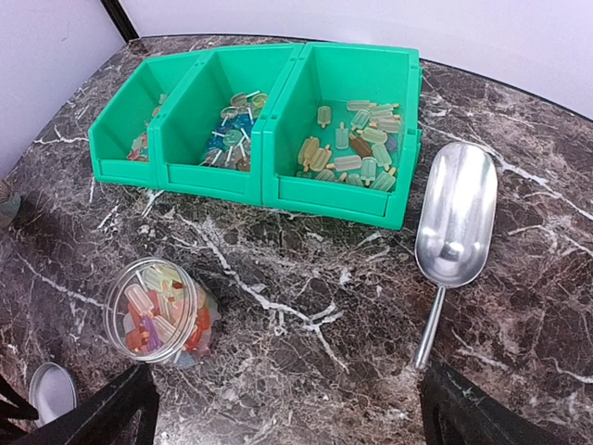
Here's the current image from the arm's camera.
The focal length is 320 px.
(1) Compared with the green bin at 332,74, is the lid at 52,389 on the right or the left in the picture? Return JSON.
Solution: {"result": "left"}
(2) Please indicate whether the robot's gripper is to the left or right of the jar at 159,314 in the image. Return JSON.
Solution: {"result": "right"}
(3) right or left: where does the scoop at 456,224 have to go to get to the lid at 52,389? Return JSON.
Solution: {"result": "left"}
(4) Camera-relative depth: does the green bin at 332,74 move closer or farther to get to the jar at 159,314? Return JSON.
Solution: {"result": "closer"}
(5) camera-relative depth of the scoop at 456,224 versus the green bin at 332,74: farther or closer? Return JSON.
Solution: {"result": "closer"}
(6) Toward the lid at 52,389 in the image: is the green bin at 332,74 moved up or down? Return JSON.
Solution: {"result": "down"}
